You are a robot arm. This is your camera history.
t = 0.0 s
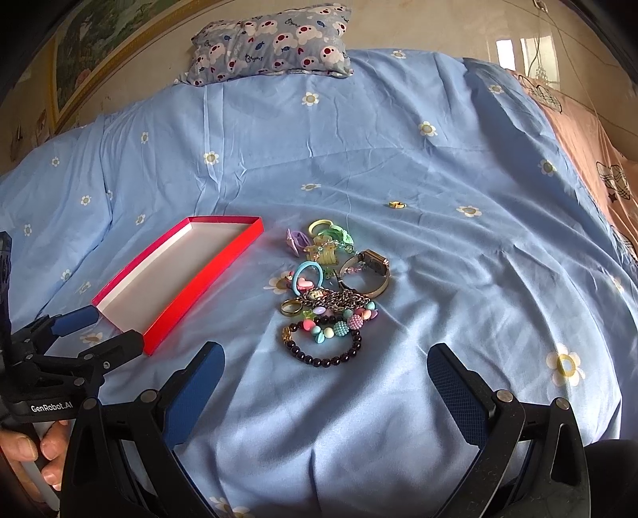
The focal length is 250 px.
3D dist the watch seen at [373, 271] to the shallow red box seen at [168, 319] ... 0.253 metres.
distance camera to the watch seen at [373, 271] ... 0.284 metres.
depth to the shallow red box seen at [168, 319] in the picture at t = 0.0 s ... 0.246 metres.
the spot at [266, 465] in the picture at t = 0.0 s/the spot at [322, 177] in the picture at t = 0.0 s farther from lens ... The spot at [322, 177] in the picture at t = 0.0 s.
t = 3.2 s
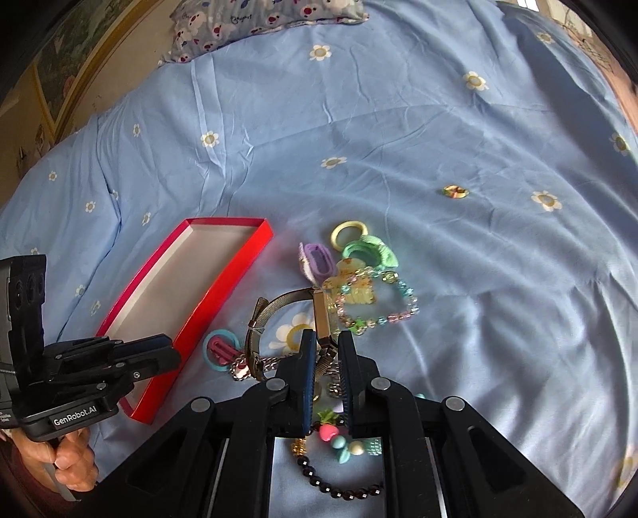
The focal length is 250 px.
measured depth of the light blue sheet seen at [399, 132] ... 0.365 metres.
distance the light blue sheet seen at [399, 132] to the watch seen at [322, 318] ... 0.386 metres.
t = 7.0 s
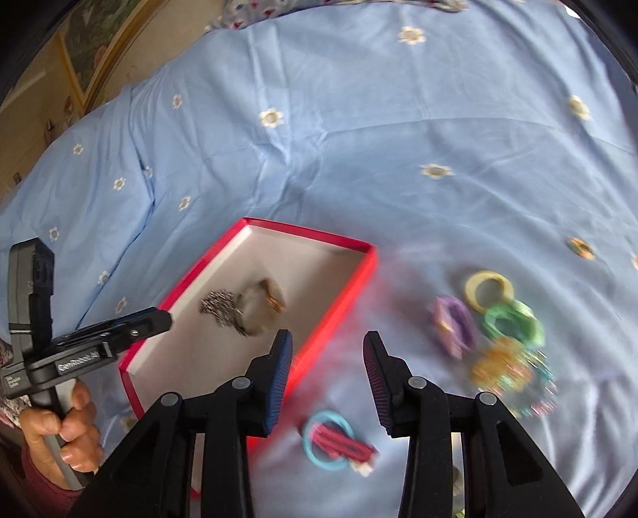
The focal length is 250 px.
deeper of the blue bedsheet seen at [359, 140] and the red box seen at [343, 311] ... The blue bedsheet.
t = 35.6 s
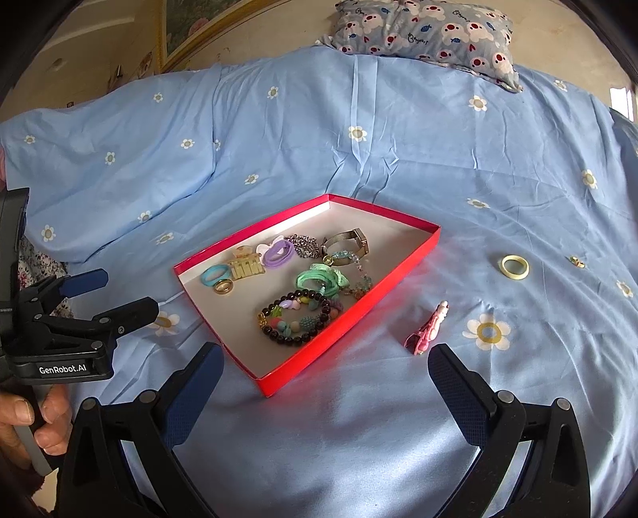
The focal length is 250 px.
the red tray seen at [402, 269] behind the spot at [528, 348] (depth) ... 0.092 metres.
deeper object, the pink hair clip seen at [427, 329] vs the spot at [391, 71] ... The spot at [391, 71].
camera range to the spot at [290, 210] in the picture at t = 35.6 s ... 0.376 metres.
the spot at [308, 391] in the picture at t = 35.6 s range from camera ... 0.158 metres.
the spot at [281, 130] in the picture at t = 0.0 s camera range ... 0.585 metres.
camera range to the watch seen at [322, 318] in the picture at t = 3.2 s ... 0.125 metres.
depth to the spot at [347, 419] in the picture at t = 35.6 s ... 0.133 metres.
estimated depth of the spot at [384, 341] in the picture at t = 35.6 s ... 0.188 metres.
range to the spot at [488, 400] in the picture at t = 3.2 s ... 0.111 metres.
